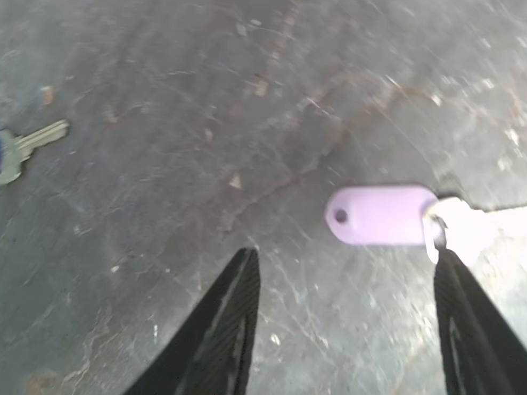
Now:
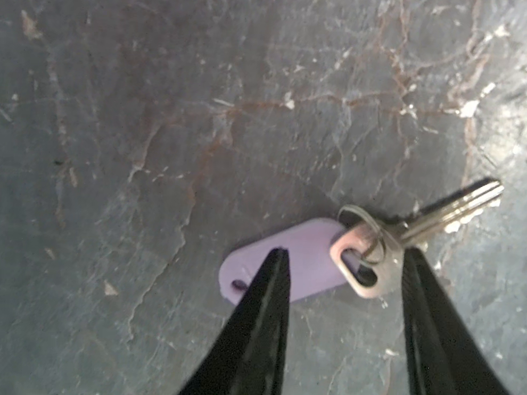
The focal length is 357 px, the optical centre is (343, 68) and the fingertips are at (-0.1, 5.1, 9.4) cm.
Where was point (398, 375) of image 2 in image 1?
[429, 347]
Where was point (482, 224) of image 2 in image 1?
out of view
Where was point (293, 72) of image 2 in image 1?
[448, 82]
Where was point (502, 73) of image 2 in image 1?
out of view
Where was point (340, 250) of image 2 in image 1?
[429, 215]
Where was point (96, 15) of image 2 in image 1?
out of view
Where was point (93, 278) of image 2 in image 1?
[229, 168]
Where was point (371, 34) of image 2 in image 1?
[505, 77]
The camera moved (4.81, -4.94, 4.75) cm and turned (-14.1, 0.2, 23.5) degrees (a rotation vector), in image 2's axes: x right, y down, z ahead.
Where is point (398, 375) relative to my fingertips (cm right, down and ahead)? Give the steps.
Same point in image 1: (429, 347)
Lens distortion: small
Without the rotation = (429, 347) rotated by (14.1, -0.2, -23.5) degrees = (492, 181)
Disparity in y = 181 - 375 = -194 px
Pixels from centre = 181 - 68 = 113 px
Depth = (focal length * move down - pixels from centre * move ahead) / disparity = (357 * (-4.94) - 113 * 4.75) / (-194) = (-1763.58 - 536.75) / (-194) = -2300.33 / (-194) = 11.9 cm
Right of the camera ~ 1.8 cm
Down from the camera ~ 9.6 cm
Offset = (right, down, depth) - fingertips = (1.8, 9.6, 11.9) - (-0.1, 5.1, 9.4) = (1.9, 4.5, 2.5) cm
Would closing now pinch that exact spot? no
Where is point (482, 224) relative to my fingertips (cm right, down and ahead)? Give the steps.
Same point in image 1: out of view, so can't triangulate
Depth ~ 10.2 cm
Right of the camera ~ 4.0 cm
Down from the camera ~ 4.2 cm
Offset = (right, down, depth) - fingertips = (4.0, 4.2, 10.2) - (-0.1, 5.1, 9.4) = (4.1, -0.9, 0.8) cm
Would closing now pinch that exact spot? maybe
